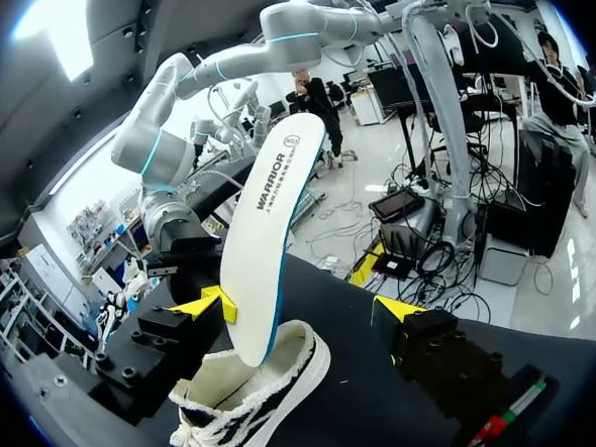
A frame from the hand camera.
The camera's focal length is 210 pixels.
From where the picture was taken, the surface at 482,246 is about 70 cm away.
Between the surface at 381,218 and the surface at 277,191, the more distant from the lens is the surface at 381,218.
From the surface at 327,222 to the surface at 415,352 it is 176 cm.
